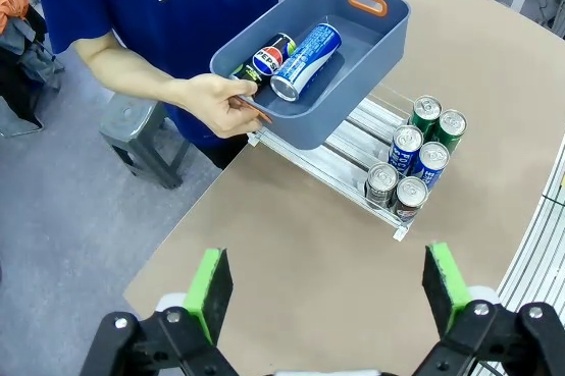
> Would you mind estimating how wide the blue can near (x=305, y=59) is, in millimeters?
About 46 millimeters, judging by the image.
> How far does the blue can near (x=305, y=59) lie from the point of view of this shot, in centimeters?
The blue can near (x=305, y=59) sits about 53.0 centimeters away.
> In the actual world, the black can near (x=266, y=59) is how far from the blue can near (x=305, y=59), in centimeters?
Estimated: 6.0 centimeters.
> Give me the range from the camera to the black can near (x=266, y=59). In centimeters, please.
Somewhere near 53.9 centimeters.
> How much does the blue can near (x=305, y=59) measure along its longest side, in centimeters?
It measures roughly 13.7 centimeters.
